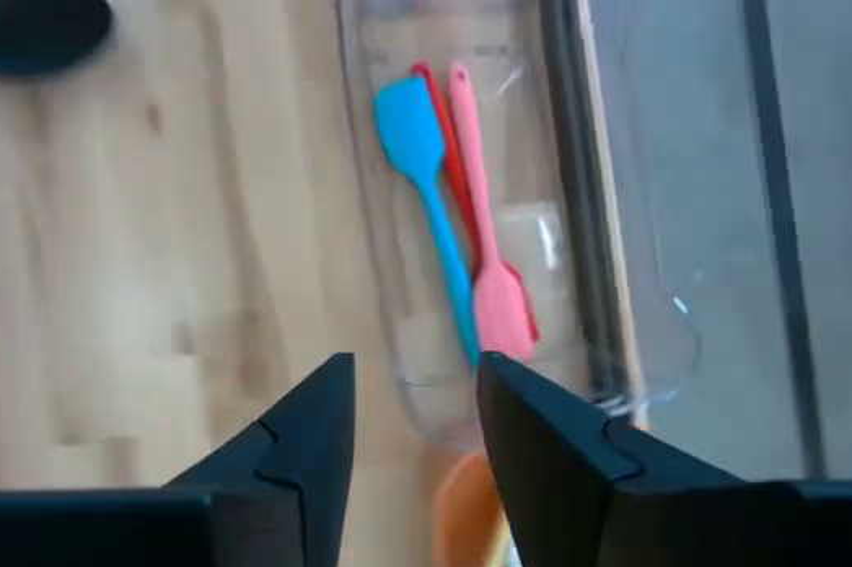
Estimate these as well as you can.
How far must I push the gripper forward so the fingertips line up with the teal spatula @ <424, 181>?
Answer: approx. 269 millimetres
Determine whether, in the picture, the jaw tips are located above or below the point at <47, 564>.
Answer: above
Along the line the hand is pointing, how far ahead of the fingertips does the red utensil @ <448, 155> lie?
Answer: approx. 277 millimetres
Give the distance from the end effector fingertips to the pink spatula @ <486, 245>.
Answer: approx. 268 millimetres
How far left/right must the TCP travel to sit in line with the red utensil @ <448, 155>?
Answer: 37 millimetres right
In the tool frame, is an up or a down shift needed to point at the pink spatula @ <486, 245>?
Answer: down
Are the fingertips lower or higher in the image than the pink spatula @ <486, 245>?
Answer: lower
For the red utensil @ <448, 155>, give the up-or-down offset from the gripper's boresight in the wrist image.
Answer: 15 millimetres up
